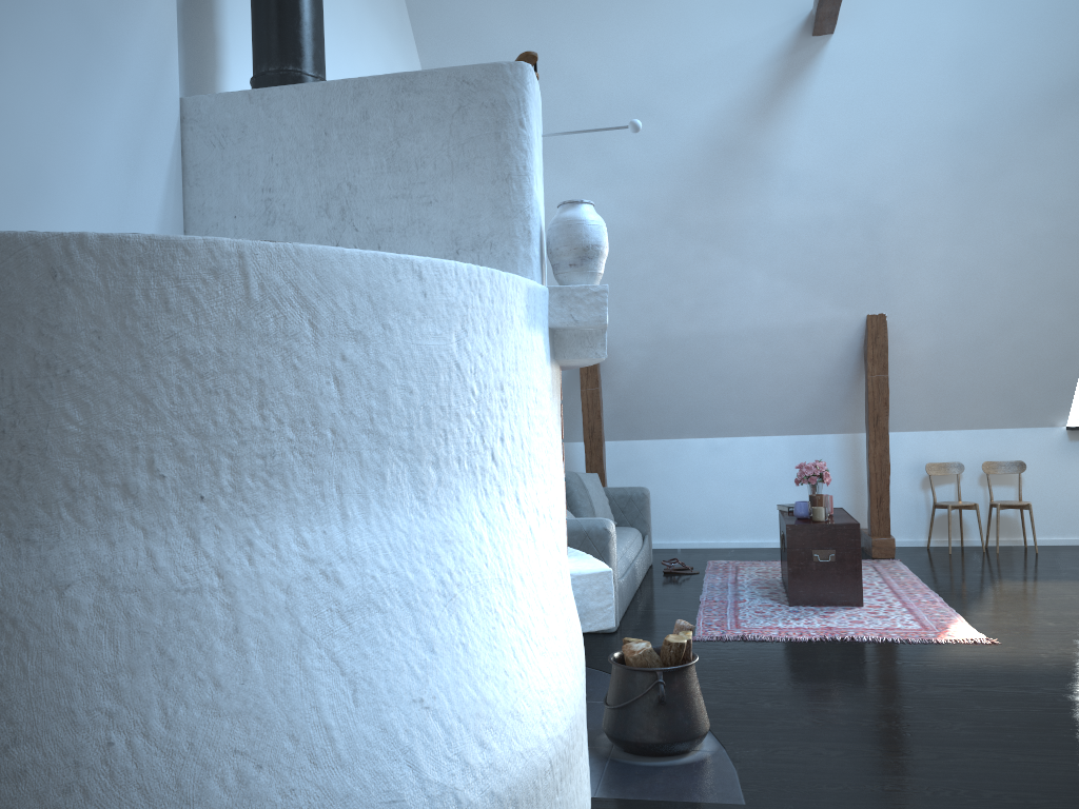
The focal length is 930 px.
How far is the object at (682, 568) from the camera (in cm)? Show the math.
Opposite edges: (663, 573), (698, 573)
Actual span ~ 26.2 cm
Apparent span = 698 - 663 = 35 px
Depth = focal length * actual span / apparent span = 930 * 26.2 / 35 = 696.2 cm
